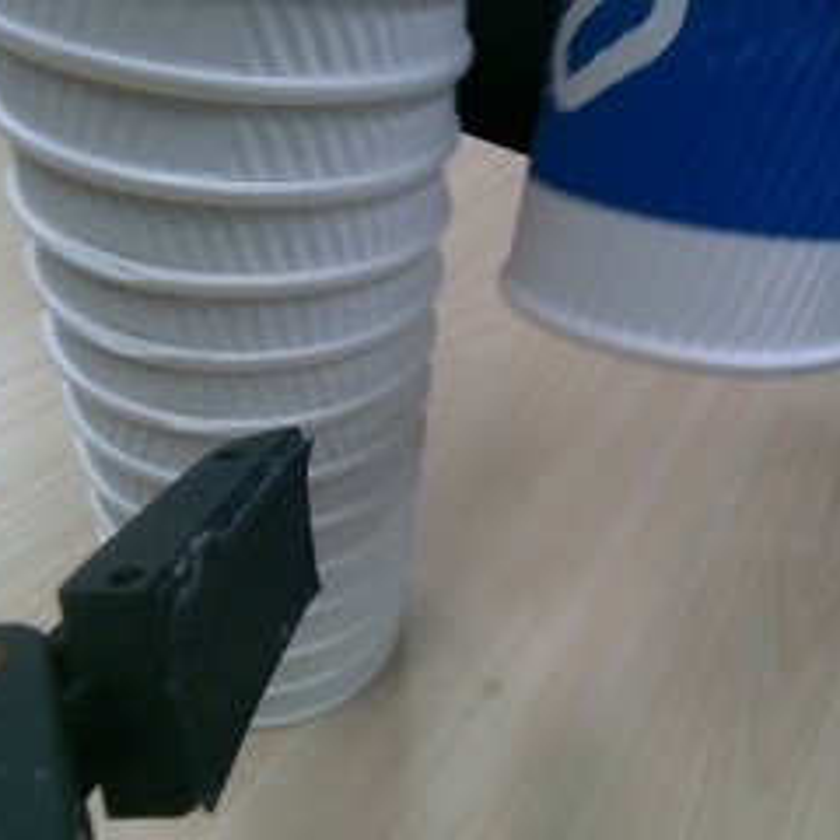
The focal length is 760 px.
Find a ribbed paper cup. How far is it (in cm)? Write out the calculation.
Location: (292, 50)
Edges: (19, 52), (470, 52)
Apparent size = 470 − 19 = 451 px
Real size ≈ 6.7 cm
Distance from the camera = focal length × real size / apparent size = 760 × 6.7 / 451 = 11.3 cm
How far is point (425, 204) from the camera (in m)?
0.137
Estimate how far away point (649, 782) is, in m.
0.211
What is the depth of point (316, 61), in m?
0.106
